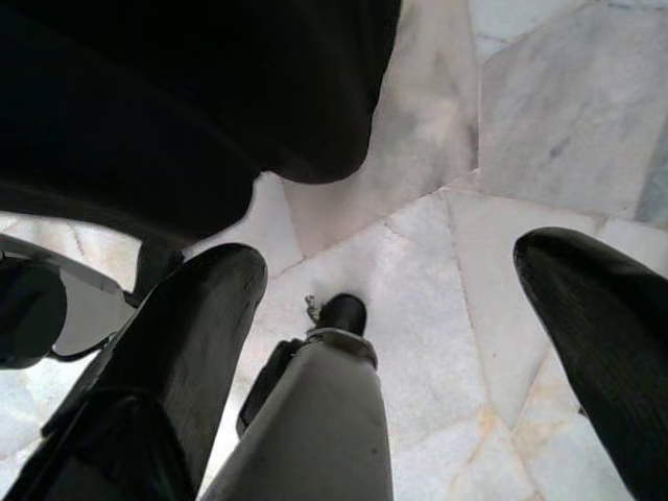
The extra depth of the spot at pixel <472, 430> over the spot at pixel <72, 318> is 225 mm.
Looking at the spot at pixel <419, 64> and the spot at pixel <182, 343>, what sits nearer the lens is the spot at pixel <182, 343>.
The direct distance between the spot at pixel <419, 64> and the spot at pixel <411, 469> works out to 595 mm.
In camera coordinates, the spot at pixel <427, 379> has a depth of 616 mm.
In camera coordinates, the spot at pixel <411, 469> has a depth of 622 mm.
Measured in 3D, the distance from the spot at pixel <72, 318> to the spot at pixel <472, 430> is 540 mm.
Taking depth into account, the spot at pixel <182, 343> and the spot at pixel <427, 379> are 603 mm apart.
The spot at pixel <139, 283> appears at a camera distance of 576 mm.
